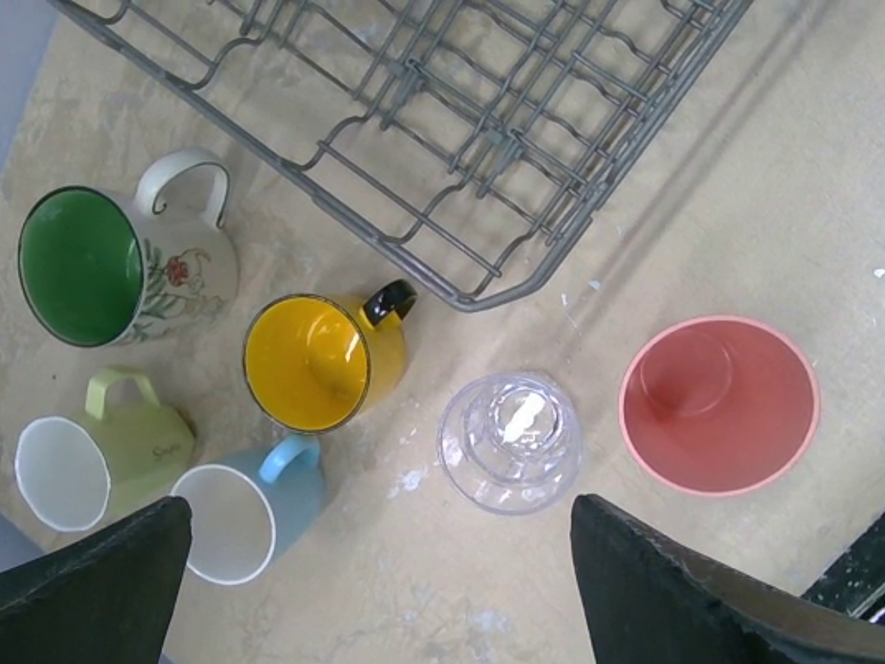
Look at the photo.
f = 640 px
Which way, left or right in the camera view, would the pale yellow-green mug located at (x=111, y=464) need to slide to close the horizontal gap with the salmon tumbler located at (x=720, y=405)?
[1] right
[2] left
[1]

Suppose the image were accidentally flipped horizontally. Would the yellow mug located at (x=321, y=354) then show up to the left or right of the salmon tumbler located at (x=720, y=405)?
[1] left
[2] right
[2]

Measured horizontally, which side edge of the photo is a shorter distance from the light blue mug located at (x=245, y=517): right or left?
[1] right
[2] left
[2]

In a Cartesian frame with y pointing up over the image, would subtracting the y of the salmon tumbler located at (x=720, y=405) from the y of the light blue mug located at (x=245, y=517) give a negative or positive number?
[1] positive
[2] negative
[2]

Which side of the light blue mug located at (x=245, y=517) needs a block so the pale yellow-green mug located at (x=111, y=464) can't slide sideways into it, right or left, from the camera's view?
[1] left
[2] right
[1]

